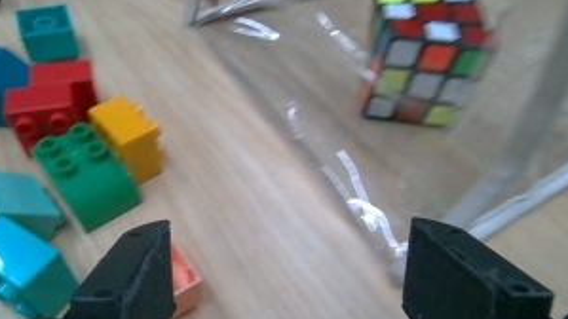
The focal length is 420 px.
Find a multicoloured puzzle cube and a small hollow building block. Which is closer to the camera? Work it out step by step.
Multicoloured puzzle cube: pixel (432, 35), depth ≈ 21.5 cm
Small hollow building block: pixel (90, 175), depth ≈ 19.4 cm
Comparison: 19.4 < 21.5
Answer: small hollow building block
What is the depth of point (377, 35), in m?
0.249
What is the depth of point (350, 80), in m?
0.283
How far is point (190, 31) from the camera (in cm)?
30.4
